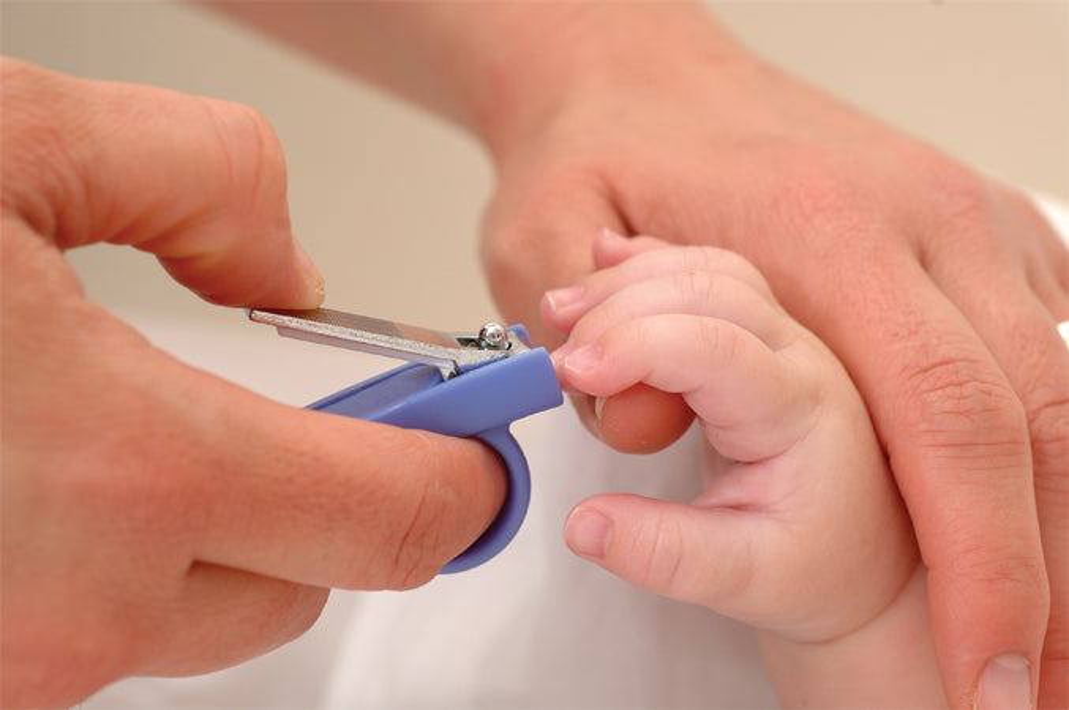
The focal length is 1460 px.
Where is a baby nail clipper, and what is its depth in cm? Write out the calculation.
Position in the image: (441, 393)
Opposite edges: (248, 311), (526, 459)
Apparent size = √((526 - 248)² + (459 - 311)²) = 315 px
Physical size ≈ 4.2 cm
Distance = focal length × physical size / apparent size = 1460 × 4.2 / 315 = 19.5 cm
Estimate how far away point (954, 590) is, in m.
0.217
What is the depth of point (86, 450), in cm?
15.6
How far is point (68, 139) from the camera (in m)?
0.163
